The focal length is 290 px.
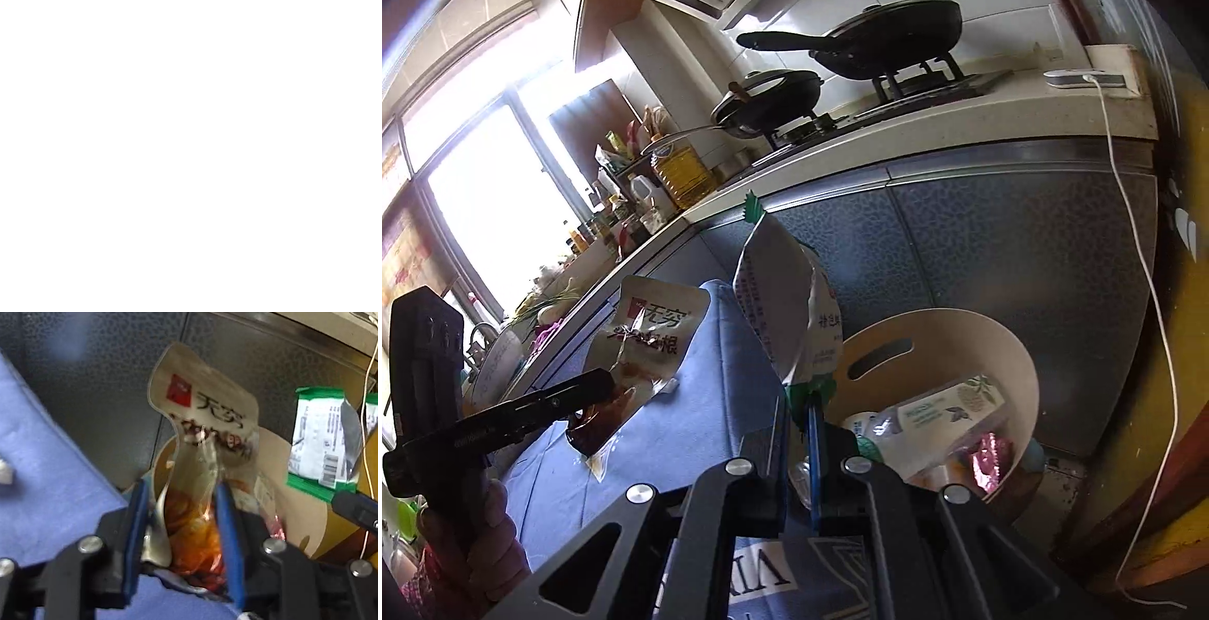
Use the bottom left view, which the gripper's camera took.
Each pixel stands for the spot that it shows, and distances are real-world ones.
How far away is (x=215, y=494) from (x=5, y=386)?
0.26 meters

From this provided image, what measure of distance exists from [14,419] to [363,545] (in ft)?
1.64

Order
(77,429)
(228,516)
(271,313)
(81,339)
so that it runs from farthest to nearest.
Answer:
(77,429), (81,339), (271,313), (228,516)

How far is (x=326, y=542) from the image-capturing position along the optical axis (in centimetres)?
51.1

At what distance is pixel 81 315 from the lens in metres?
0.48

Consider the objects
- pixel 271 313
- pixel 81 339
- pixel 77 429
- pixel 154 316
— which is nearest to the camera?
pixel 271 313

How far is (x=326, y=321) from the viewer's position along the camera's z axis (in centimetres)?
37.6

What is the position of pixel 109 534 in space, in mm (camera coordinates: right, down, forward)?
(-25, 22, 88)

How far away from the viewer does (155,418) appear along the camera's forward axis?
63.6cm

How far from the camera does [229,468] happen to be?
14.7 centimetres

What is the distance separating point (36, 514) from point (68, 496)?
3.0cm

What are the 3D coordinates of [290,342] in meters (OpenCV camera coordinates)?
(0.174, -0.201, 0.436)

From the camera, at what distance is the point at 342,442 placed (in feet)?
0.61

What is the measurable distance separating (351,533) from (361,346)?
0.32m

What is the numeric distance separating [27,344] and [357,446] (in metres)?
0.67

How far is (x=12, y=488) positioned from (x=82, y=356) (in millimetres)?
433

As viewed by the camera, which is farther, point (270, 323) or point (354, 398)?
point (354, 398)

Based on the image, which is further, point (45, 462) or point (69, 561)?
point (45, 462)

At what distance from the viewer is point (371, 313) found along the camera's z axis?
39.3 centimetres

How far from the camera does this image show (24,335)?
1.743 feet

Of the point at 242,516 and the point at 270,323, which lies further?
the point at 270,323

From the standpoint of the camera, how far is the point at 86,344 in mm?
523

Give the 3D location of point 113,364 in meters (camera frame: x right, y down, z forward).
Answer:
(-0.153, -0.202, 0.548)
